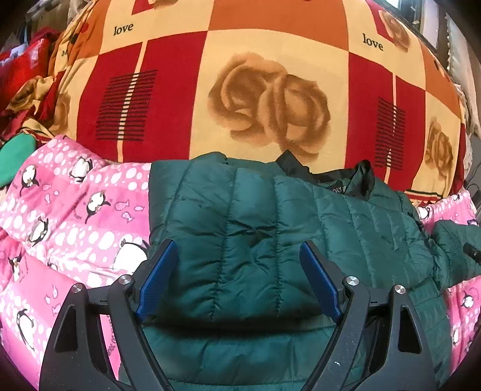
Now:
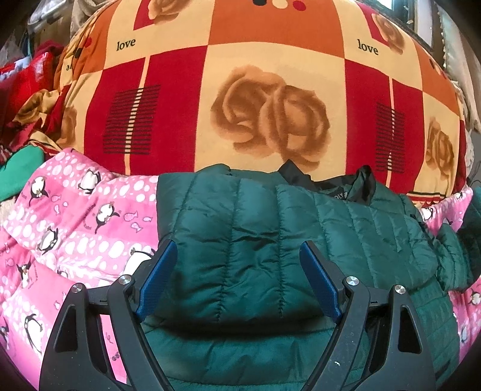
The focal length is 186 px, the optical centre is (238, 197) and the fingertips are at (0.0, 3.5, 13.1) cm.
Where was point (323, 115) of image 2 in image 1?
[324, 106]
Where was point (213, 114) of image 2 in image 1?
[210, 100]
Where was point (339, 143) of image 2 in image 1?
[339, 136]
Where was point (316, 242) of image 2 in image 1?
[314, 238]
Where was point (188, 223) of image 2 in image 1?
[181, 215]
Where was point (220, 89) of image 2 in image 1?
[219, 75]
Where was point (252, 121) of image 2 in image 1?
[251, 108]
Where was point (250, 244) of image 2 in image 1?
[246, 239]
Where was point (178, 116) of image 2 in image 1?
[174, 102]
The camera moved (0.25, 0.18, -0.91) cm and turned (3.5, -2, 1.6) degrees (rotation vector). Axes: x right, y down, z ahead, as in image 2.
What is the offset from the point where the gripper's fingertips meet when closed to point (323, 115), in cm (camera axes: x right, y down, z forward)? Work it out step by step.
In image 1: (324, 106)
Lens distortion: too large to triangulate
Depth: about 27.1 cm
Right of the camera: about 14.5 cm
Down from the camera: about -14.1 cm
Offset = (right, down, depth) - fingertips = (14.5, -14.1, 27.1) - (0.0, 3.5, 13.1) = (14.5, -17.6, 14.0) cm
Would the fingertips close on that exact spot? no
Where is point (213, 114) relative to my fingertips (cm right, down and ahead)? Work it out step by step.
In image 1: (210, 100)
Lens distortion: too large to triangulate
Depth: about 28.0 cm
Right of the camera: about -4.1 cm
Down from the camera: about -13.5 cm
Offset = (right, down, depth) - fingertips = (-4.1, -13.5, 28.0) - (0.0, 3.5, 13.1) = (-4.1, -17.0, 14.9) cm
Would the fingertips close on that exact spot? no
